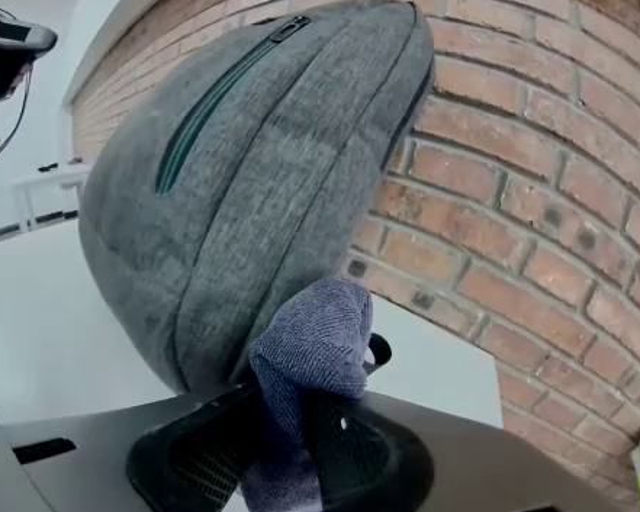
Operator: Okay, the cloth at x=306, y=341 versus pixel x=443, y=382: which one's closer to the camera?
Robot: Going with the cloth at x=306, y=341.
Operator: Which lies at the greater depth: pixel x=173, y=437 or the backpack at x=241, y=183?
Robot: The backpack at x=241, y=183 lies farther out.
Operator: Would you say pixel x=219, y=160 sits under 20cm away from the camera?
Robot: Yes.
Operator: Where along the depth axis is pixel x=304, y=112, counting from the camera (cm)?
Robot: Its depth is about 10.1cm.
Operator: I'd like the distance from the camera to pixel x=420, y=363. Report lengths in cm.
Robot: It's about 29.9cm away.
Operator: Distance of the cloth at x=306, y=341 relative to the backpack at x=241, y=183 (cm)?
Robot: They're about 7.8cm apart.
Operator: Find the depth of pixel x=160, y=221. Report lengths in cm.
Robot: Its depth is about 9.1cm.
Operator: i need the depth for pixel x=257, y=224
Report lengths in cm.
Robot: Its depth is about 9.6cm.
